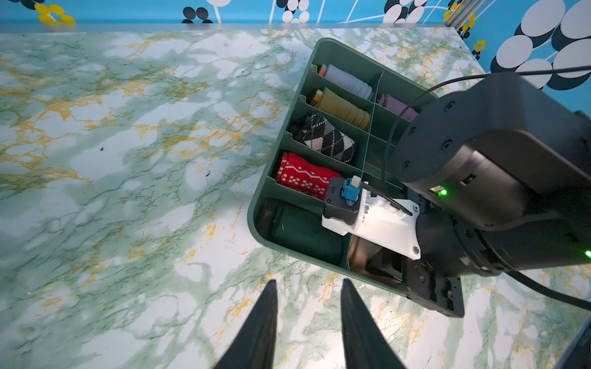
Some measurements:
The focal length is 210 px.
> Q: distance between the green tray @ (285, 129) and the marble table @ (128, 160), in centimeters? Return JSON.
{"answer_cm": 20.5}
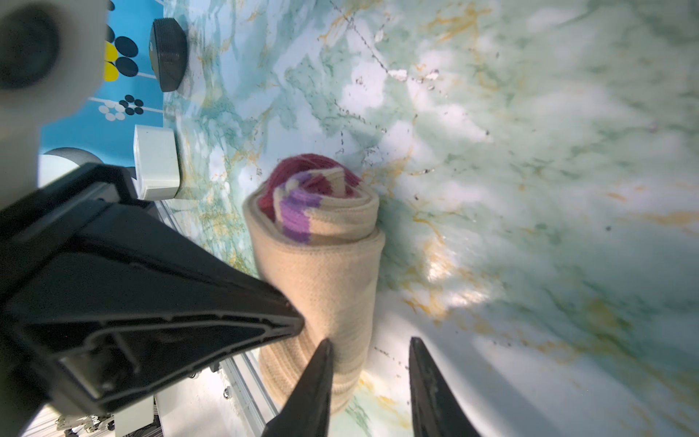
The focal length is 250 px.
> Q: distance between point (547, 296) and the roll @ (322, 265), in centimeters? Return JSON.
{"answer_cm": 7.4}
